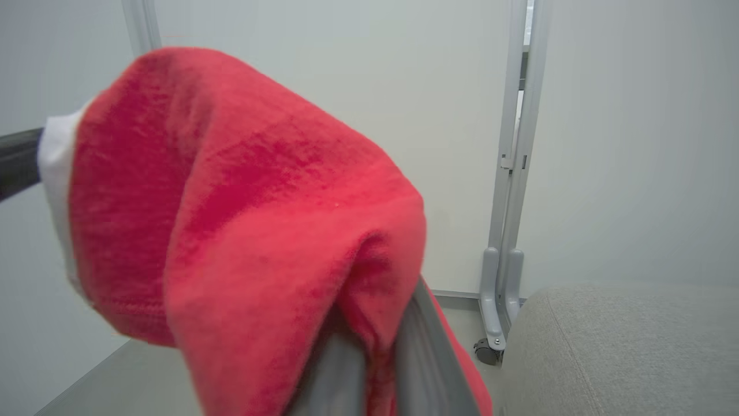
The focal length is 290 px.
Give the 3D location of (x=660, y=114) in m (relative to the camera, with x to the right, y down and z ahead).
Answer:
(0.675, -0.213, 0.622)

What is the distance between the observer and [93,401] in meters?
0.655

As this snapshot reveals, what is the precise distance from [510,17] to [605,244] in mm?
624

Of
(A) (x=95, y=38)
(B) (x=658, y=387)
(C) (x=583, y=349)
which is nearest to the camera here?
(B) (x=658, y=387)

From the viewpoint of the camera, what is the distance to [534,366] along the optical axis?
38.6 centimetres

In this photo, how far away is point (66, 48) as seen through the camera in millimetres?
575

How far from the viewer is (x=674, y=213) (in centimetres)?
67.4

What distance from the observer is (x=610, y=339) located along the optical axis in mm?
336

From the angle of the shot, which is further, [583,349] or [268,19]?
[268,19]

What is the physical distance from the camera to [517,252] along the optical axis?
2.583 feet

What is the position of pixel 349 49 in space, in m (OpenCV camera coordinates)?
(-0.048, -0.406, 0.725)

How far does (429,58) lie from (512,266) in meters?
0.604

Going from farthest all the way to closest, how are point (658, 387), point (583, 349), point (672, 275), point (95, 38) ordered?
1. point (672, 275)
2. point (95, 38)
3. point (583, 349)
4. point (658, 387)

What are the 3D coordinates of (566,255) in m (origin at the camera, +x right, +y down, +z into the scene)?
(0.546, 0.132, 0.769)

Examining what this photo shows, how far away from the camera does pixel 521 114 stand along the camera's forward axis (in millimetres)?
694

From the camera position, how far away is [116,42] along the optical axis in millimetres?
678

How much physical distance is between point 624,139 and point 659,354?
56.0 cm

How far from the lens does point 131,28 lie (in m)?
0.720

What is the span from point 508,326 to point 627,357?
46.8 centimetres

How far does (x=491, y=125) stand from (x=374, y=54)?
34.8cm

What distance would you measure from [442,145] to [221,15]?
0.697 meters

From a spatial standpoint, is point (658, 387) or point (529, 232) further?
point (529, 232)

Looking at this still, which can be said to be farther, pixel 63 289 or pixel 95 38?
pixel 95 38
